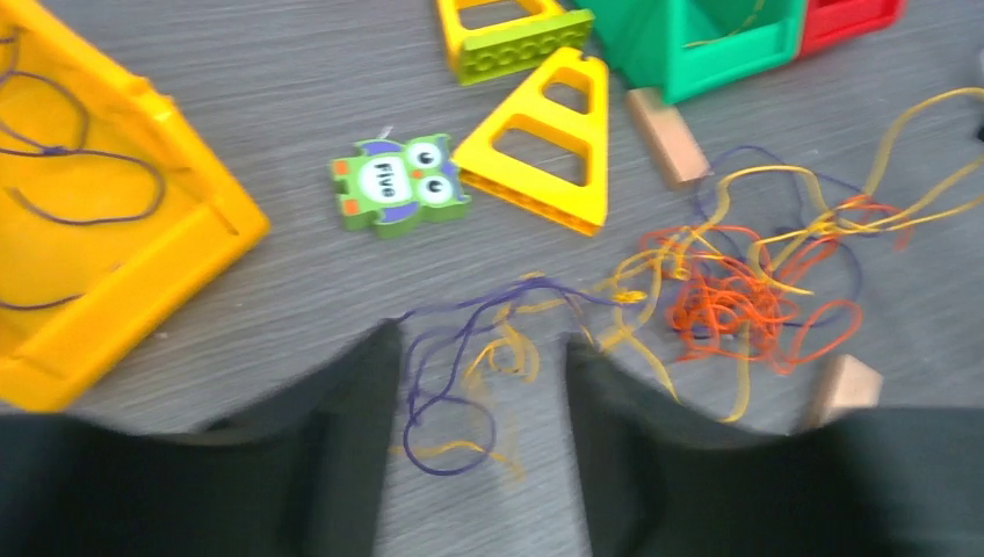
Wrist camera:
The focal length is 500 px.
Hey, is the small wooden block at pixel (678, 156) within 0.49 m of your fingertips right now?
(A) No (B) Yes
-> B
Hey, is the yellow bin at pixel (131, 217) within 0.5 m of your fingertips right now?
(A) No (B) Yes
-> B
